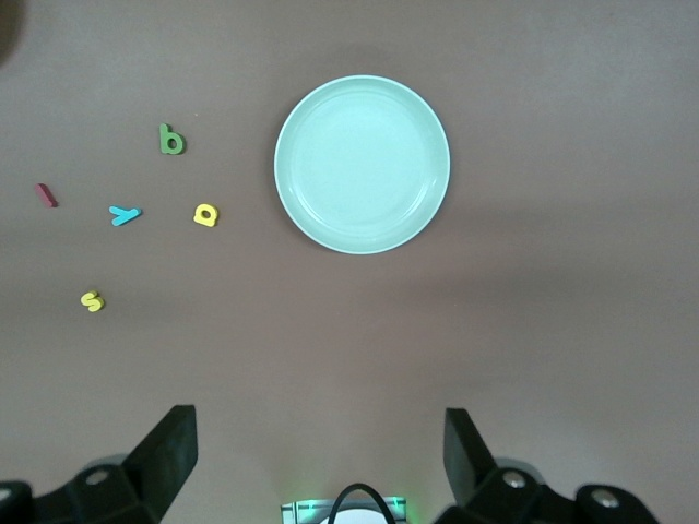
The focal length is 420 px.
Which of the two, the spot at (638, 44) or the spot at (249, 465), is further from the camera?
the spot at (249, 465)
Camera-to-spot at (18, 353) range, in millimeters?
approximately 554 mm
Determine the distance from the spot at (638, 400) to the spot at (18, 353). Answer in millimeters.
approximately 879 mm
Estimate the camera's range to the spot at (449, 176). Answer in millimeters.
approximately 507 mm
Could you estimate how far the spot at (552, 40) is from the camera, in millimeters?
approximately 466 mm
how far away is the spot at (449, 176) from the spot at (249, 465)
Answer in millimeters.
approximately 508 mm
Can you measure the spot at (24, 214) to the spot at (552, 40), in millimeters?
approximately 641 mm
Is the spot at (638, 400) nearer the camera than the spot at (24, 214), or is it the reverse?
the spot at (24, 214)
